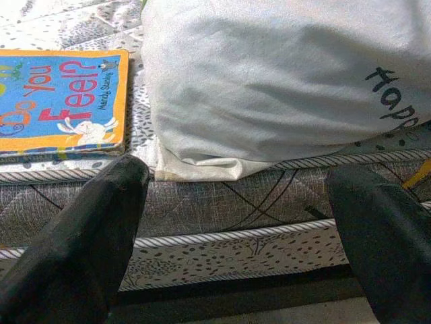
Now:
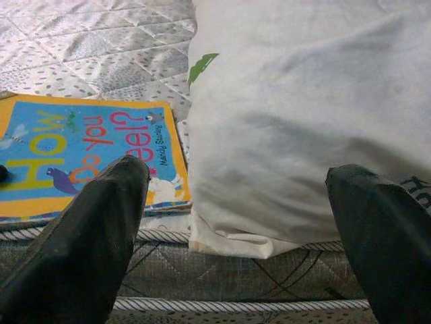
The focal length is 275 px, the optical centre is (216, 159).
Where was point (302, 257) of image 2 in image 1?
[277, 178]
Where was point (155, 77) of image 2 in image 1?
[119, 29]
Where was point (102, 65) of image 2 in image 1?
[60, 22]
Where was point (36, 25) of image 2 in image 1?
out of view
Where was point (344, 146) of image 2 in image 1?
[298, 39]
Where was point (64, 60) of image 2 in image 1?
[18, 21]
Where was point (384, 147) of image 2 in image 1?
[340, 32]
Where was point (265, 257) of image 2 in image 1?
[235, 178]
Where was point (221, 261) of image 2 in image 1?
[193, 190]
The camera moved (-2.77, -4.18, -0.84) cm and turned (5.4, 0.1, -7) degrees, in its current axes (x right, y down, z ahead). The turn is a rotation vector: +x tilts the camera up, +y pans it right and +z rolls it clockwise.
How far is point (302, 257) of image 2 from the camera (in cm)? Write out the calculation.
Same point in image 1: (277, 178)
Lens distortion: small
With the camera's turn undone = (277, 178) rotated by (-5.4, -0.1, 7) degrees = (273, 212)
Shift in y = 212 - 257 = -45 px
Pixels from centre = 212 - 159 = 53 px
Depth = (focal length * move down - pixels from centre * move ahead) / shift = (275 * (-4.18) - 53 * (-0.84)) / (-45) = (-1149.5 - (-44.52)) / (-45) = -1104.98 / (-45) = 24.6 cm
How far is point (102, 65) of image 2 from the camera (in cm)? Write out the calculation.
Same point in image 1: (60, 22)
Lens distortion: small
With the camera's turn undone = (60, 22) rotated by (-5.4, -0.1, 7) degrees = (82, 36)
Shift in y = 36 - 65 = -29 px
Pixels from centre = 36 - 159 = -123 px
Depth = (focal length * move down - pixels from centre * move ahead) / shift = (275 * (-4.18) - (-123) * (-0.84)) / (-29) = (-1149.5 - 103.32) / (-29) = -1252.82 / (-29) = 43.2 cm
